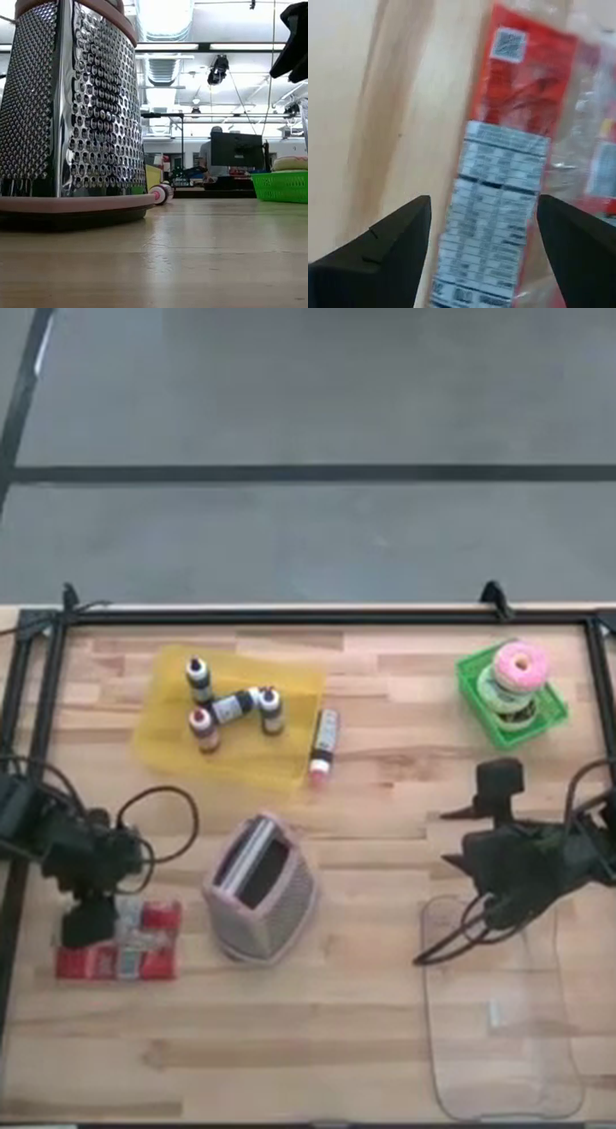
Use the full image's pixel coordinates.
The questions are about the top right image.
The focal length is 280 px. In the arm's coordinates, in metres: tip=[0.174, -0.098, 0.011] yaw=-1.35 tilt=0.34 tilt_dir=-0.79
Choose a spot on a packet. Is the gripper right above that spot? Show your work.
Packet: pixel (544, 171)
Where the gripper would land: (466, 187)
Error right in the picture: about 0.040 m
Error up in the picture: about 0.006 m
Picture right, in the arm's axes = (cos(yaw), sin(yaw)) = (cos(-1.35), sin(-1.35)) = (0.219, -0.976)
Picture up, in the arm's axes = (-sin(yaw), cos(yaw)) = (0.976, 0.219)
Move = error right * picture right + error up * picture up = 0.040 * (0.219, -0.976) + 0.006 * (0.976, 0.219) = (0.015, -0.038) m
Target = tip + move = (0.174, -0.098) + (0.015, -0.038) = (0.189, -0.136) m
Length of the move = sqrt(0.015^2 + (-0.038)^2) = 0.041 m
Lined up (within 0.02 m)? 0.041 >= 0.02, so no
